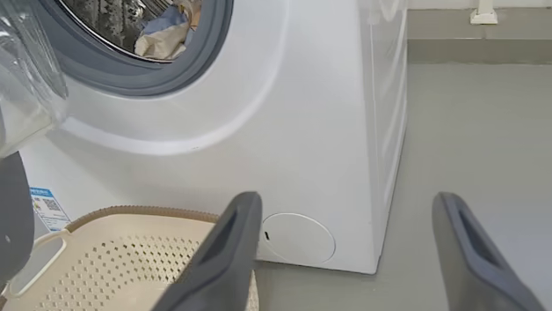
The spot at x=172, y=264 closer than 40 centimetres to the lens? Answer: No.
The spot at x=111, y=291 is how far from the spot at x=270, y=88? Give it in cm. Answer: Approx. 39.9 centimetres.
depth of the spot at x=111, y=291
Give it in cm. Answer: Approx. 64.9 centimetres.
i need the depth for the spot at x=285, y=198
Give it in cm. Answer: Approx. 53.6 centimetres.
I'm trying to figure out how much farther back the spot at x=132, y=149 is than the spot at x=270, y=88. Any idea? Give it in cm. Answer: Approx. 13.4 centimetres.
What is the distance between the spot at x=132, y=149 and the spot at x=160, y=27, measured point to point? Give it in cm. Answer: Approx. 16.8 centimetres.
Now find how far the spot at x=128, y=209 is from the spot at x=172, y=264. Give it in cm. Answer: Approx. 10.1 centimetres.
